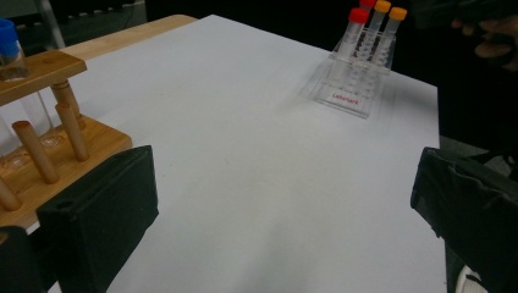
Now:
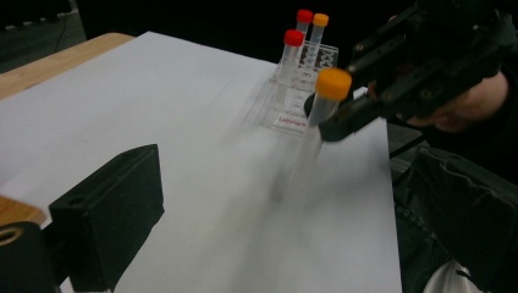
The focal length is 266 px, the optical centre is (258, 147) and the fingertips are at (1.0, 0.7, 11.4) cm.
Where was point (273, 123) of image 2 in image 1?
[326, 99]
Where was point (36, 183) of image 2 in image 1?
[121, 122]
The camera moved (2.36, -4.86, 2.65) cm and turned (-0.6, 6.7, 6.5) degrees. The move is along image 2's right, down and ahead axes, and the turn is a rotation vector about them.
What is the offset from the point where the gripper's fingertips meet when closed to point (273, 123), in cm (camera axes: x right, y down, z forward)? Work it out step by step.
Same point in image 1: (326, 99)
Lens distortion: small
Corrected for the turn = (326, 99) rotated by (0.6, -6.7, -6.5) degrees = (288, 92)
Parallax in y = 92 − 123 = -31 px
Pixels from centre = 92 − 147 = -55 px
Depth = (focal length × move down − pixels from centre × move ahead) ÷ parallax = (266 × (-4.86) − (-55) × 2.65) ÷ (-31) = (-1292.76 − (-145.75)) ÷ (-31) = -1147.01 ÷ (-31) = 37.0 cm
Right of the camera ≈ 1.9 cm
Down from the camera ≈ -3.2 cm
From the fingertips = (right, down, depth) − fingertips = (1.9, -3.2, 37.0) − (1.0, 0.7, 11.4) = (0.9, -3.9, 25.6) cm
Between the fingers? no
